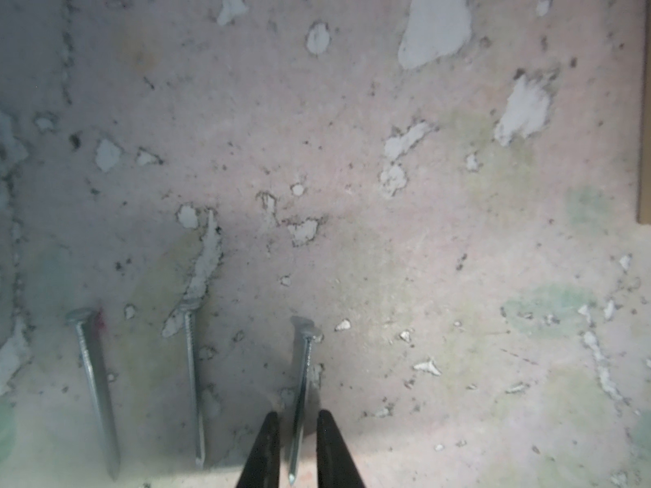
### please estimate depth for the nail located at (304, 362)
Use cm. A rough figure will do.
9

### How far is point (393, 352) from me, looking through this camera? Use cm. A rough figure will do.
10

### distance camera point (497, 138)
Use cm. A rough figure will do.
9

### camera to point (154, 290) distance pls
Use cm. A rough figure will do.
8

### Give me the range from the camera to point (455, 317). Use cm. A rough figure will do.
10

